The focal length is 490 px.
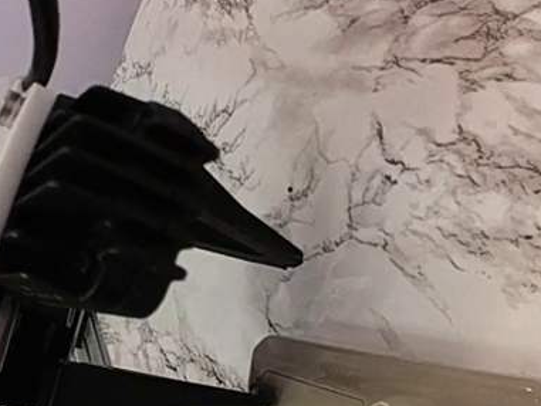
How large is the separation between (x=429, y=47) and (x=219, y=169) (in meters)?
0.156

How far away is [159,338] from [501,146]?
9.76 inches

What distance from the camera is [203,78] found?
35.0cm

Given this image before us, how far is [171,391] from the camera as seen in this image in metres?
0.140

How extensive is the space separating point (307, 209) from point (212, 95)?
147 mm

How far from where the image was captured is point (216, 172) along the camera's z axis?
0.294 m

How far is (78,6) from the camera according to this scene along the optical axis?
0.621 meters

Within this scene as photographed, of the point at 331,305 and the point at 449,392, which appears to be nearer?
the point at 449,392

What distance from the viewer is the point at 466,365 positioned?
132mm

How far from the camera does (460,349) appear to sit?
0.135 meters

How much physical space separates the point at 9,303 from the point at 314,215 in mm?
128

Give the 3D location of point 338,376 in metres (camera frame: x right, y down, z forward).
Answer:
(0.022, 0.054, 0.146)

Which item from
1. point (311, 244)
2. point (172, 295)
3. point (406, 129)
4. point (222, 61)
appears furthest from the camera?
point (222, 61)

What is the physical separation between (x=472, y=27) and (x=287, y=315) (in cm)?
13.8

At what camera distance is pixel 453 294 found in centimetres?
14.3

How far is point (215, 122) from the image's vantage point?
1.032ft

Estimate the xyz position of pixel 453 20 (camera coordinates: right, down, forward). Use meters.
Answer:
(0.068, -0.068, 0.165)

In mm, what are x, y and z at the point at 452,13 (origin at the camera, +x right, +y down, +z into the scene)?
(69, -71, 167)

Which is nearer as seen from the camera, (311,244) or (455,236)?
(455,236)

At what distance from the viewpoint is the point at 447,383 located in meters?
0.115

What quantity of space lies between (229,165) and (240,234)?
121mm

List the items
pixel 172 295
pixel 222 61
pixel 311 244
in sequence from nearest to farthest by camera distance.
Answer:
pixel 311 244, pixel 172 295, pixel 222 61

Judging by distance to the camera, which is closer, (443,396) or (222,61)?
(443,396)
